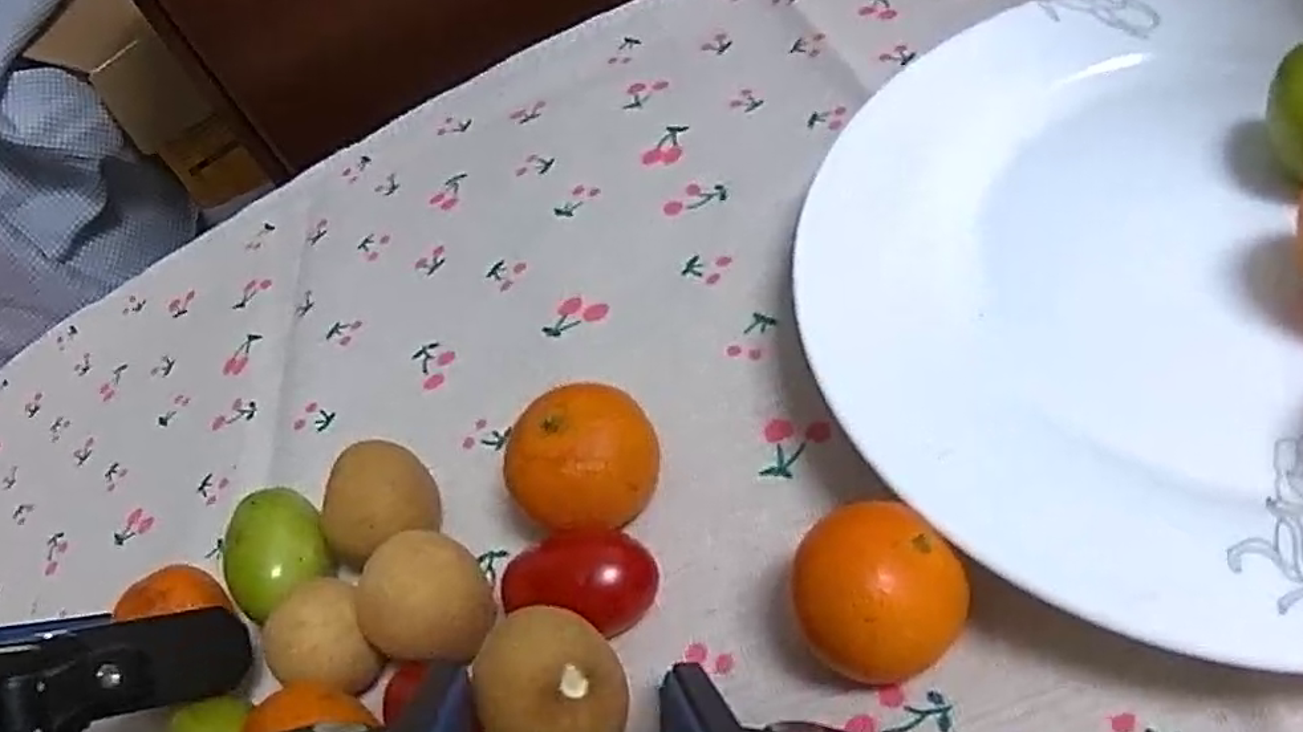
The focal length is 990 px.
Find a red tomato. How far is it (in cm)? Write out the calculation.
Position in the image: (604, 577)
Opposite edges: (513, 559), (656, 595)
Apparent size = √((656 - 513)² + (595 - 559)²) = 147 px
Physical size ≈ 2.8 cm
Depth = focal length · physical size / apparent size = 990 · 2.8 / 147 = 18.9 cm
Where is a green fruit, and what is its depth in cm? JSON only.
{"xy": [272, 541], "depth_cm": 21.8}
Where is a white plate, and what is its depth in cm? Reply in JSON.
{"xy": [1060, 320], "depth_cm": 17.8}
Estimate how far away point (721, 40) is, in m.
0.31
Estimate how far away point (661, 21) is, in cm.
33.0
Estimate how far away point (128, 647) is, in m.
0.17
